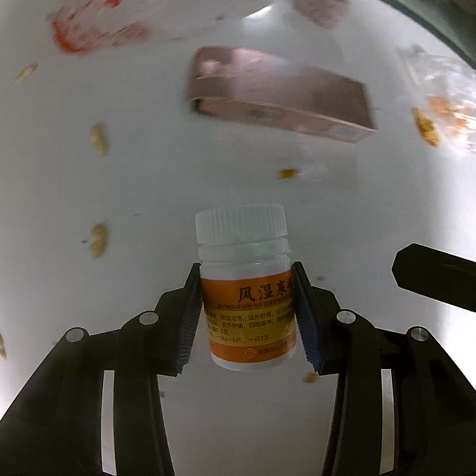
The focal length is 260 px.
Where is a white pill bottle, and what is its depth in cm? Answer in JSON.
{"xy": [243, 244], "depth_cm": 9.5}
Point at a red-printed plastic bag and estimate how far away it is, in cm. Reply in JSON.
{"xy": [125, 3], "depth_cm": 13.1}
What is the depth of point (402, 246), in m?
0.23
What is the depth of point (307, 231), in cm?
20.1
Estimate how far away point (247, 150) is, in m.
0.20
